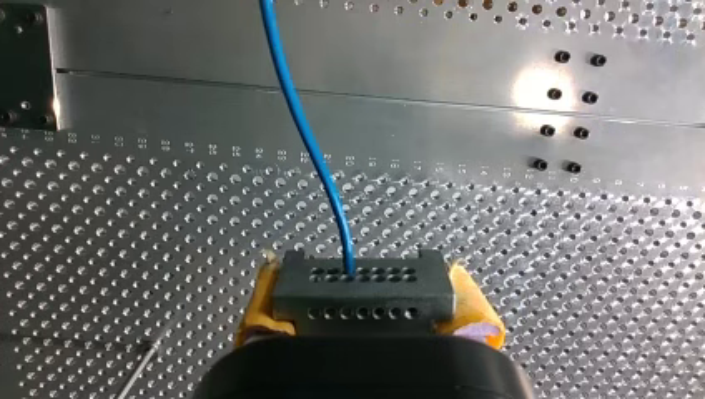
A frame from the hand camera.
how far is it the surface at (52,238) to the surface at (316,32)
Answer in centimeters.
30.3

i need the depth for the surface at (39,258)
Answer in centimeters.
46.5

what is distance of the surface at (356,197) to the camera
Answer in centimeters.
45.1

